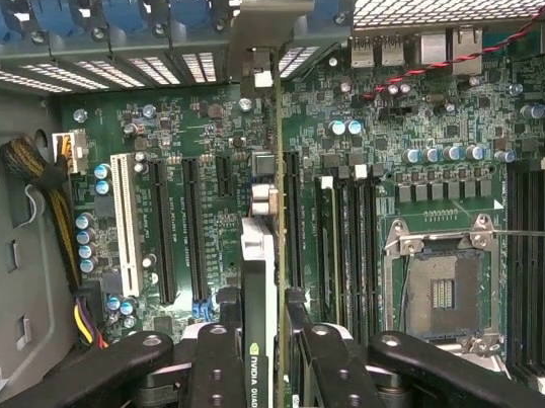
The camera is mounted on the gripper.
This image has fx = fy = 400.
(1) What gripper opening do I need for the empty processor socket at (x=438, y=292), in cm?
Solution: Probably around 5.2cm.
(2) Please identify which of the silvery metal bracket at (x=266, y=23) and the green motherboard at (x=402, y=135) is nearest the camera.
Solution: The silvery metal bracket is closer.
